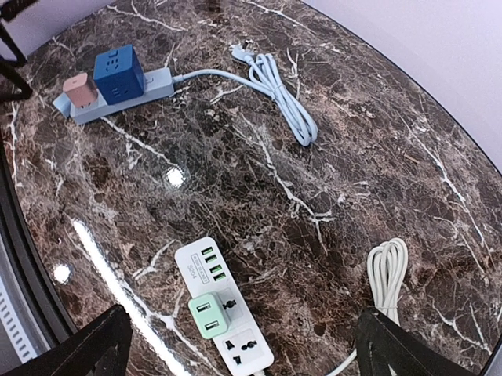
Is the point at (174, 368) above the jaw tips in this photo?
no
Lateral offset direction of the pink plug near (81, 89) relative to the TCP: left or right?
left
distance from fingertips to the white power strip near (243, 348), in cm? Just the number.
19.0
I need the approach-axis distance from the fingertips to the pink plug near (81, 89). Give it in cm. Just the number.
29.6
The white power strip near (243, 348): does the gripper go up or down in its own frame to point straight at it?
down
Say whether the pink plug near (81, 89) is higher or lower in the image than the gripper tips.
higher
